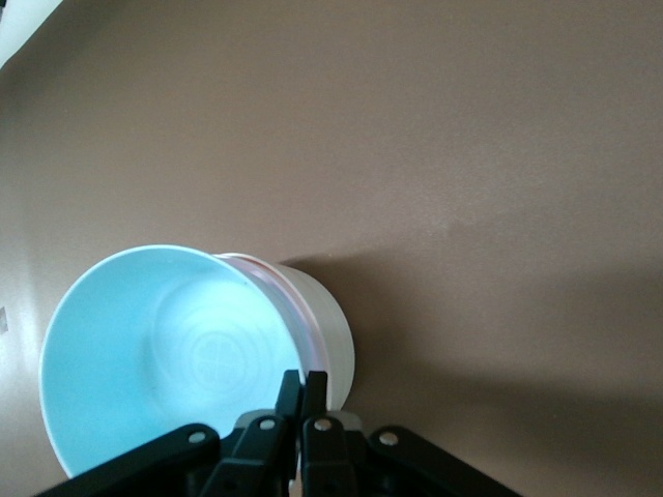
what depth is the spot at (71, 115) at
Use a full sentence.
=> The camera is separated from the spot at (71, 115) by 0.388 m.
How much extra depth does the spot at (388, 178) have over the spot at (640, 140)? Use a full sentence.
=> The distance from the camera to the spot at (388, 178) minus the distance to the spot at (640, 140) comes out to 0.057 m.
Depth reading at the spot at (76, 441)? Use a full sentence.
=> The spot at (76, 441) has a depth from the camera of 0.170 m.
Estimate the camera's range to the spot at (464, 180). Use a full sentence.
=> The spot at (464, 180) lies at roughly 0.193 m from the camera.
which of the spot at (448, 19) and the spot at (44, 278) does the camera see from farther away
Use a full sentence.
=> As for the spot at (448, 19) and the spot at (44, 278), the farther away is the spot at (44, 278).
